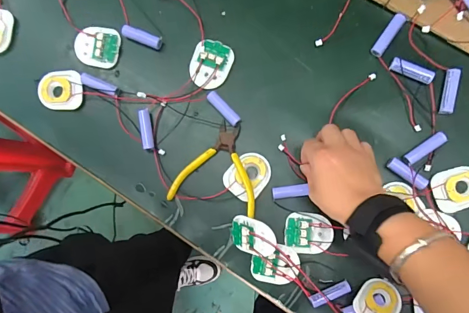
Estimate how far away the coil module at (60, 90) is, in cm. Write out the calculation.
Edge pixels: (37, 90), (83, 90)
True span across the view ≈ 6.0 cm
Span in the image = 83 - 37 = 46 px
Focal length ≈ 350 px
Depth = focal length * true span / span in the image = 350 * 6.0 / 46 = 45.7 cm
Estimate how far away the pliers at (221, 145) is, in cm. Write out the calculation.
Edge pixels: (239, 126), (167, 200)
True span across the view ≈ 12.6 cm
Span in the image = sqrt((239 - 167)^2 + (200 - 126)^2) = 103 px
Depth = focal length * true span / span in the image = 350 * 12.6 / 103 = 42.8 cm
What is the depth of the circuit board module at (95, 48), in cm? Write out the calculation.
Edge pixels: (73, 48), (120, 48)
True span across the view ≈ 6.0 cm
Span in the image = 120 - 73 = 47 px
Depth = focal length * true span / span in the image = 350 * 6.0 / 47 = 44.7 cm
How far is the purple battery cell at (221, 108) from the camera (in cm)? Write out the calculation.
Edge pixels: (208, 92), (238, 124)
True span across the view ≈ 5.5 cm
Span in the image = sqrt((238 - 208)^2 + (124 - 92)^2) = 44 px
Depth = focal length * true span / span in the image = 350 * 5.5 / 44 = 43.8 cm
